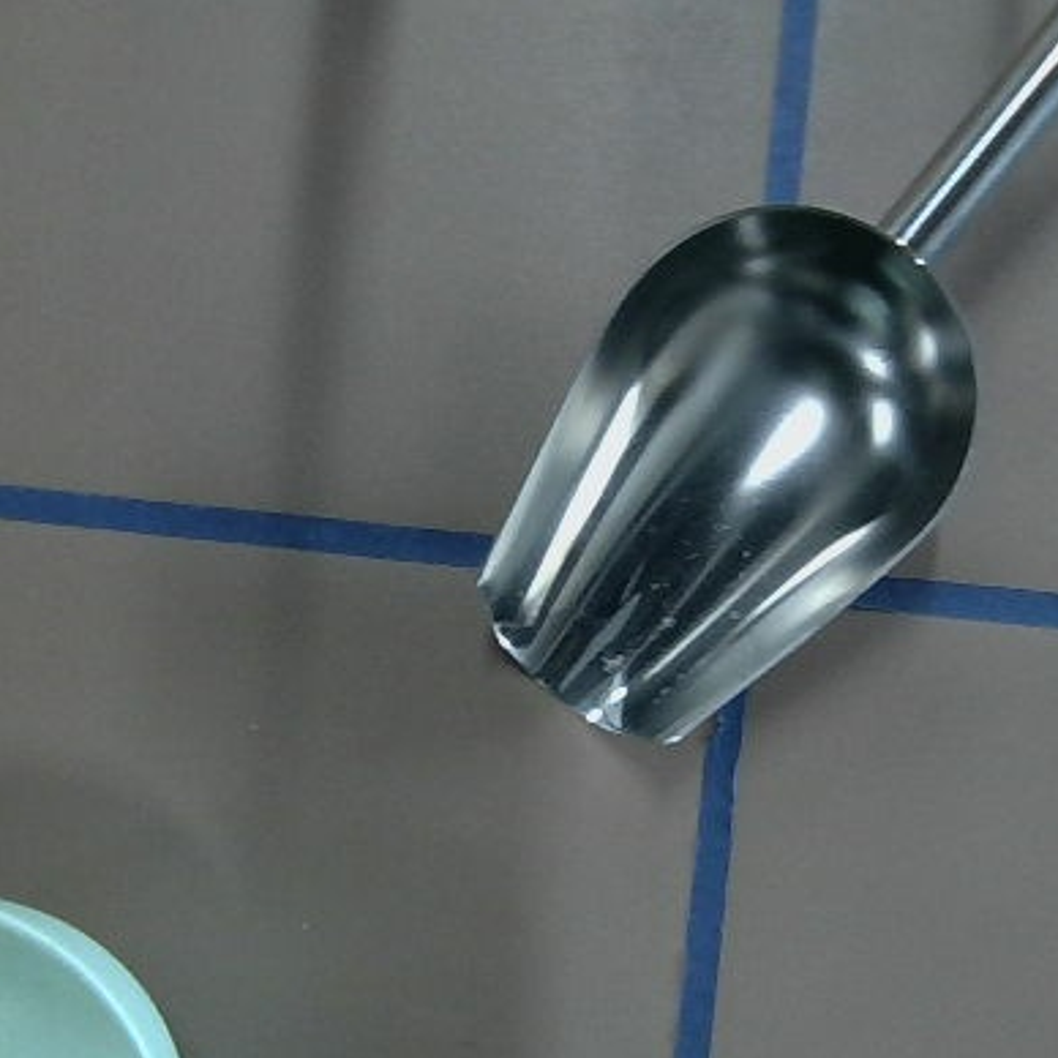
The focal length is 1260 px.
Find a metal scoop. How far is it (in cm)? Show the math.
Position in the image: (756, 443)
Edge pixels: (696, 232), (972, 386)
Size in pixels = sqrt((972 - 696)^2 + (386 - 232)^2) = 316 px
True size ≈ 8.0 cm
Distance from the camera = focal length * true size / size in pixels = 1260 * 8.0 / 316 = 31.9 cm
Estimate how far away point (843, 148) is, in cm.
35.6
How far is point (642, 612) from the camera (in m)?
0.341
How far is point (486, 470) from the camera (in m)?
0.358
